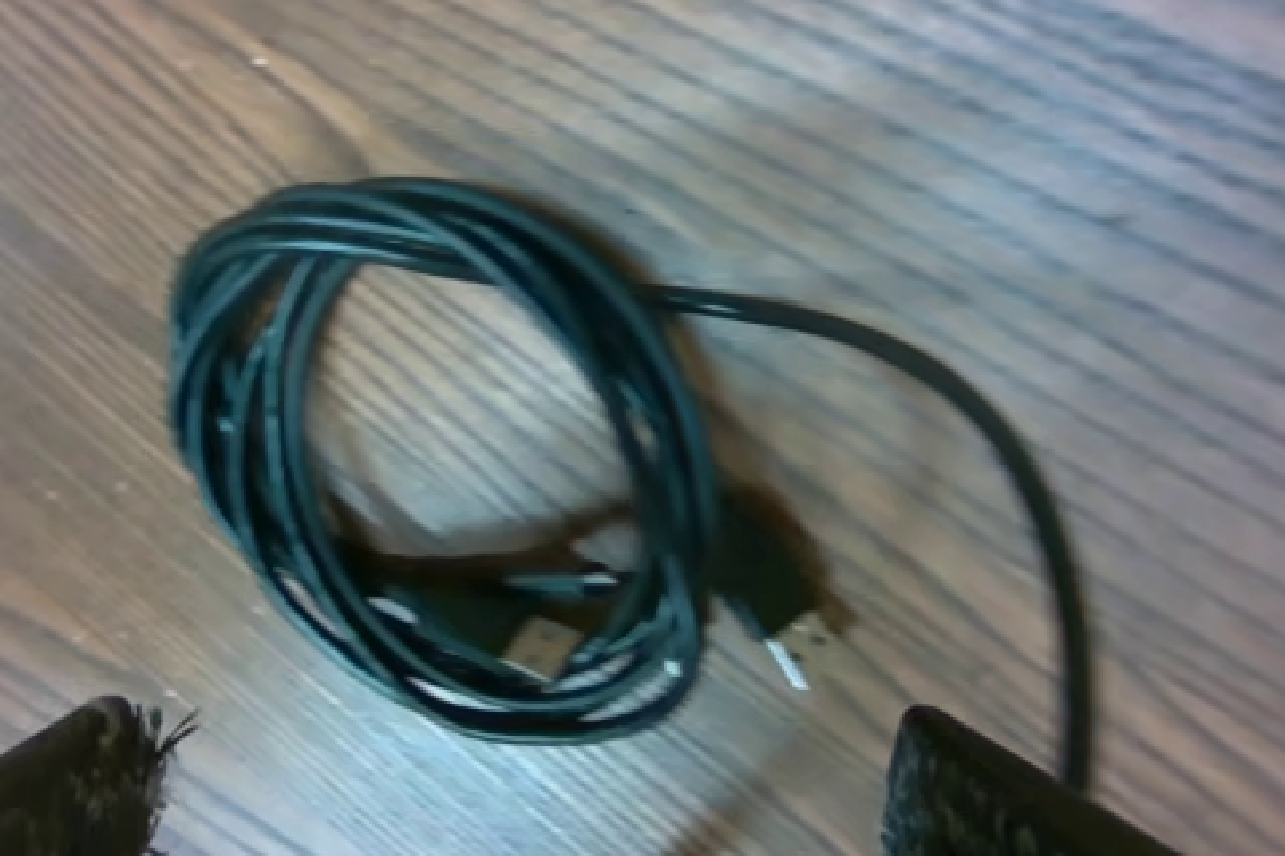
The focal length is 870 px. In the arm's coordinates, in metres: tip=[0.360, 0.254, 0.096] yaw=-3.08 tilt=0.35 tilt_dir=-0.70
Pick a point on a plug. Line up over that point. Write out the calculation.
Plug: at (764, 565)
Spot straight below the gripper: (638, 530)
Error right in the picture ≈ 0.024 m
Error up in the picture ≈ -0.010 m
Picture right, in the arm's axes = (cos(yaw), sin(yaw)) = (cos(-3.08), sin(-3.08)) = (-0.998, -0.062)
Picture up, in the arm's axes = (-sin(yaw), cos(yaw)) = (0.062, -0.998)
Move = error right × picture right + error up × picture up = 0.024 × (-0.998, -0.062) + (-0.010) × (0.062, -0.998) = (-0.025, 0.008) m
New position = tip + move = (0.360, 0.254) + (-0.025, 0.008) = (0.335, 0.262) m
Distance to move = √((-0.025)² + 0.008²) = 0.026 m
Lined up already (within 0.02 m)? 0.026 ≥ 0.02, so no
